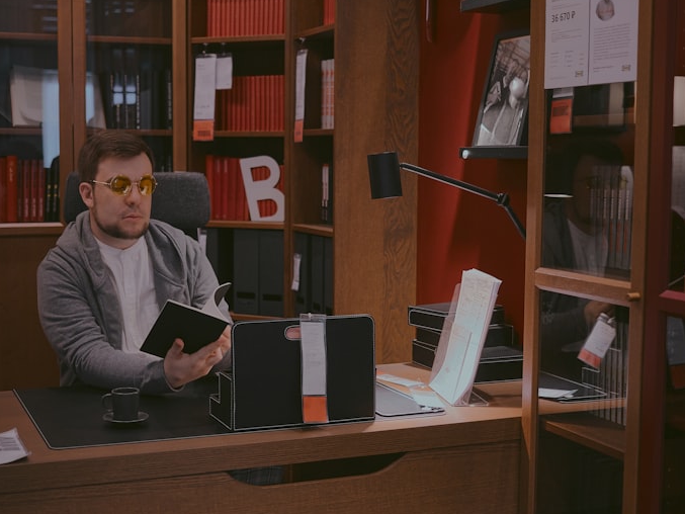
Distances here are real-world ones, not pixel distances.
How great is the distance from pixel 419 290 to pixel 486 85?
2.92 feet

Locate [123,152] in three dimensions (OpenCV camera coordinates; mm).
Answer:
(-591, -283, 2643)

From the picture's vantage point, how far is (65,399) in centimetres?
239

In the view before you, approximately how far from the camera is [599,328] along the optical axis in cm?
208

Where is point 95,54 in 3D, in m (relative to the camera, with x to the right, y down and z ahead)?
(-1.02, -0.84, 4.04)

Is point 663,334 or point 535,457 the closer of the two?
point 663,334

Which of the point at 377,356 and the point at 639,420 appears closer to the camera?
the point at 639,420

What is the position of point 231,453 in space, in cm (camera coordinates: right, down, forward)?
(-23, 41, 202)

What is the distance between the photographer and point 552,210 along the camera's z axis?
7.27 feet

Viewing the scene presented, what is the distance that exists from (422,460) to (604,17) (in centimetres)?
103

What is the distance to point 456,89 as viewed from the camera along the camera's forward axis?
3.18 m

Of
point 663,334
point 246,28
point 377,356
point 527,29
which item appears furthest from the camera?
point 246,28

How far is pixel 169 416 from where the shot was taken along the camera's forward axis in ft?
7.31

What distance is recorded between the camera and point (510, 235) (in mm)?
2923

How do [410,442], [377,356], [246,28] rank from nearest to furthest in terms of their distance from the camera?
[410,442] → [377,356] → [246,28]

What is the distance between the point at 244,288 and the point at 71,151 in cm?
90

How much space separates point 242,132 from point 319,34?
0.61m

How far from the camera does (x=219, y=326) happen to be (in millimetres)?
2151

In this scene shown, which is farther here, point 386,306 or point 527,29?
point 386,306

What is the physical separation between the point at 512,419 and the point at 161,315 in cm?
87

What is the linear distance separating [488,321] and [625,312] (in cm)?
47

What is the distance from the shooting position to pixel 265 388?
6.97 feet

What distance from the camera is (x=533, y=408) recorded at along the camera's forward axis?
7.59 feet
